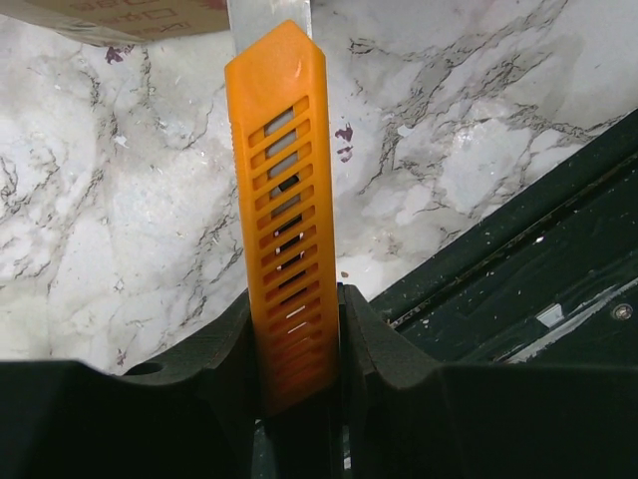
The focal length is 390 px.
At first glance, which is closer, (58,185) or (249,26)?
(249,26)

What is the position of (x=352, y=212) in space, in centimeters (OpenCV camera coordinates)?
(1.8, -2.0, 23.9)

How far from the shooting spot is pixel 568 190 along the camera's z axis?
23.2 centimetres

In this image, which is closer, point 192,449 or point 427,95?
point 192,449

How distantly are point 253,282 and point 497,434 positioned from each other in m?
0.071

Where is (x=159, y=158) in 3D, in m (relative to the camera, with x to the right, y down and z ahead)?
(-0.098, -0.051, 0.232)

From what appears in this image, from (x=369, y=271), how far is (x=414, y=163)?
0.240 ft

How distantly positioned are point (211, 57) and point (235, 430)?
0.200m

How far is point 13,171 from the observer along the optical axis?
0.238 m

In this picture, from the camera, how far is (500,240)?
244mm

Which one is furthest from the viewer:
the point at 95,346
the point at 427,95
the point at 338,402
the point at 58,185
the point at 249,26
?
the point at 95,346

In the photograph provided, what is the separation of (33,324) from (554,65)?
0.370m

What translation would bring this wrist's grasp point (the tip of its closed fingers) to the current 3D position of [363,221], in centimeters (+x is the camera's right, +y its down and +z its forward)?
(3.2, -3.3, 9.2)

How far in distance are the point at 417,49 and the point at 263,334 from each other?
0.593 ft

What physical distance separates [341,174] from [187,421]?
192 mm

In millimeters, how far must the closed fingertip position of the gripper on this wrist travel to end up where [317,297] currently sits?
51

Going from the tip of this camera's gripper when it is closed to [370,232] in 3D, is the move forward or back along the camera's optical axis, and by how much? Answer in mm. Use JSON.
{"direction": "forward", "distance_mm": 94}

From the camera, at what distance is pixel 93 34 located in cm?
18.6

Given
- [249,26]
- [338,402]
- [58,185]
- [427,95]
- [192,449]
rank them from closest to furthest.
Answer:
1. [192,449]
2. [249,26]
3. [338,402]
4. [427,95]
5. [58,185]

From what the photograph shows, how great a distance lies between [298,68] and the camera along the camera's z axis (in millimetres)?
77

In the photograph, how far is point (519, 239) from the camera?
24.4 cm

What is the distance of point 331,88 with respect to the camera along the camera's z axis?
0.713ft

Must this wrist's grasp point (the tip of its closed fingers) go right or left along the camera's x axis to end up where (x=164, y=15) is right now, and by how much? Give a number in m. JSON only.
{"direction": "left", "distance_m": 0.063}

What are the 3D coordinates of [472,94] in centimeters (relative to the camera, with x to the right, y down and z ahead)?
(8.3, -8.3, 21.5)

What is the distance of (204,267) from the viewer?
0.835 feet

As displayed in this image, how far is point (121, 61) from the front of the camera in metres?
0.216
